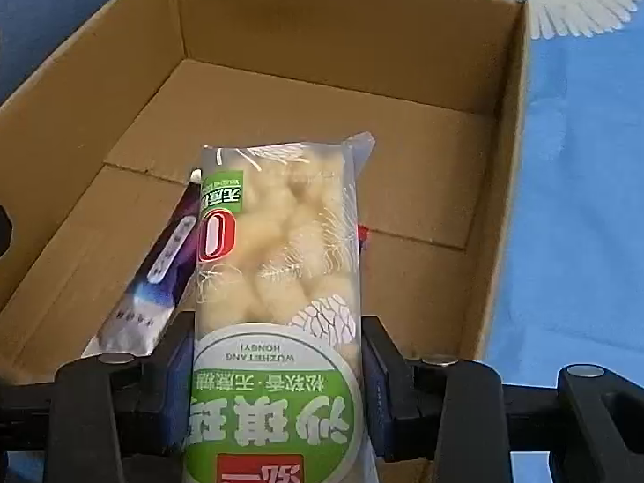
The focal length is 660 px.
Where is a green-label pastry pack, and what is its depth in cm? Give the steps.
Position in the image: (277, 289)
Edges: (195, 324), (360, 321)
Size in pixels = sqrt((360 - 195)^2 + (324 - 321)^2) = 165 px
Actual size: about 3.2 cm
Depth = focal length * actual size / size in pixels = 660 * 3.2 / 165 = 12.8 cm
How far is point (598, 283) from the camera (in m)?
0.391
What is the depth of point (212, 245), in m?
0.139
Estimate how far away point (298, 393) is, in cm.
11.7
